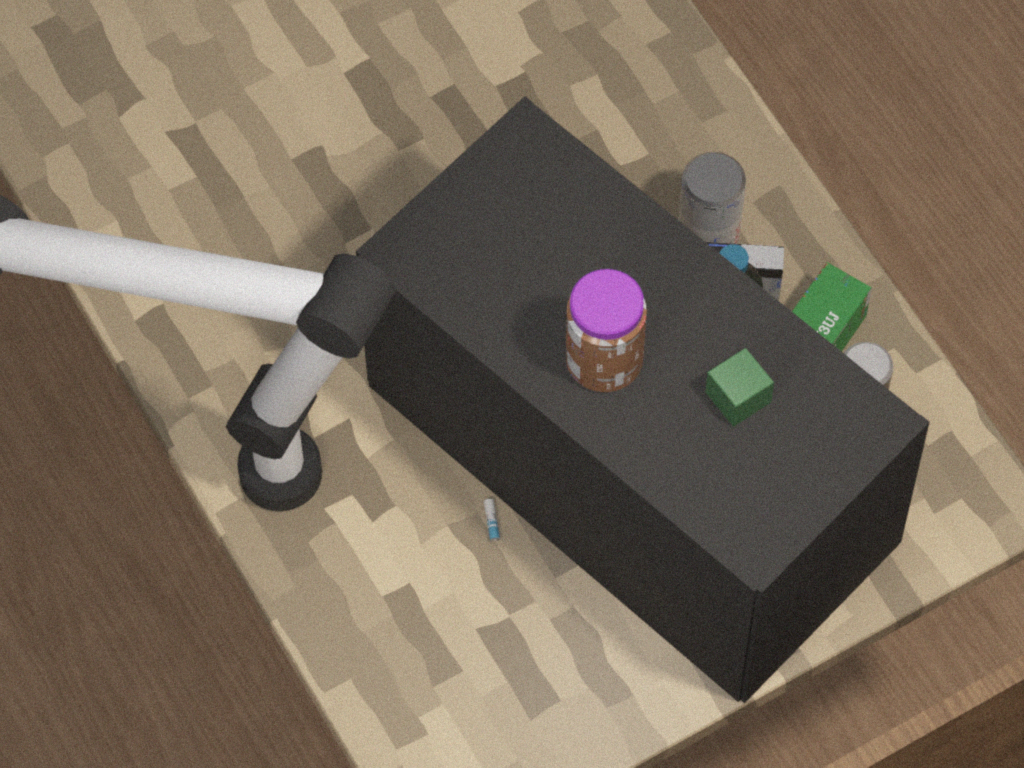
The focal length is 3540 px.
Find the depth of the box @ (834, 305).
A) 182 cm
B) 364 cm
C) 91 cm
B)
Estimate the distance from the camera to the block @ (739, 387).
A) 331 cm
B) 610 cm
A)
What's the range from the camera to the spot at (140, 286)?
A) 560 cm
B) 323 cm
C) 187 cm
B)
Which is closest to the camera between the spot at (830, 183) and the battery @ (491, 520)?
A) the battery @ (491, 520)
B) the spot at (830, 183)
A)
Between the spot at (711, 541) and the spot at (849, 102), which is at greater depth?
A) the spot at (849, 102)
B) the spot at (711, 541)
A)
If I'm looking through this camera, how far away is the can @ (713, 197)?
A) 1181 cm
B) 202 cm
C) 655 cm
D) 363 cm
D)
